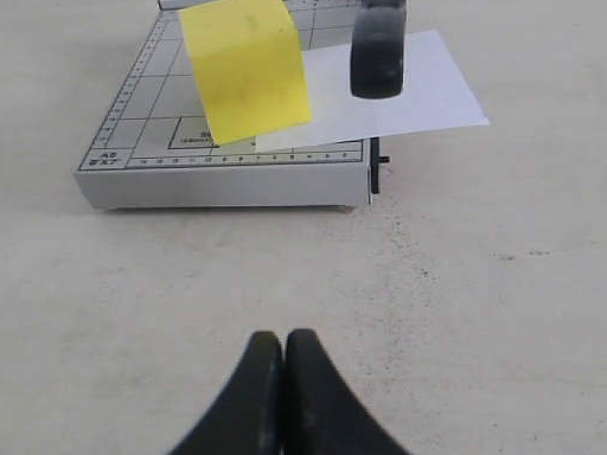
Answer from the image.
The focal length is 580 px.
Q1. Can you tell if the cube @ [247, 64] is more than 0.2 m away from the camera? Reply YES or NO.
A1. YES

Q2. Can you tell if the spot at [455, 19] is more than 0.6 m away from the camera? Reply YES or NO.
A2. NO

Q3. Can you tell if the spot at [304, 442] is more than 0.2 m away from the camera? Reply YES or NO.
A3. NO

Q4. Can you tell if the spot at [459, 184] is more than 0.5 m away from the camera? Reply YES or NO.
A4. NO

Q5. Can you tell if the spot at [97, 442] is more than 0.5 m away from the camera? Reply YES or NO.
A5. NO

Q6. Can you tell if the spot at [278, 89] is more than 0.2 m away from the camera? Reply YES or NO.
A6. YES

